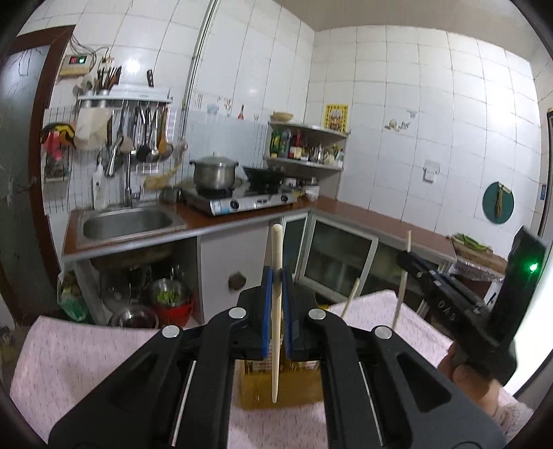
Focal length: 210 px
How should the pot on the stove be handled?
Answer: It should be lifted by its handles and kept level, with care in case it is hot.
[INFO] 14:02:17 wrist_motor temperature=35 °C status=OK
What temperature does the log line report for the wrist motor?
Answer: 35 °C
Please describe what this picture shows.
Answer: The picture shows a kitchen with white tiled walls, a sink, a stove and hanging utensils, with thin light-coloured sticks and black gripper parts in the foreground.
How far away does pixel (327, 48) sit from the point where this was shot in feet? Just the number.
Answer: 6
Camera distance of pixel (268, 211) in feet? Just the number.
Answer: 4
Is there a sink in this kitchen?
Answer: Yes, there is a sink set into the counter.
Let me know whether the yellow holder at pixel (302, 388) is farther from the camera than 1.3 feet. Write 1 for yes and 0 for no.
Answer: 0
Depth to pixel (211, 124), please. Answer in feet. Just the number.
Answer: 4
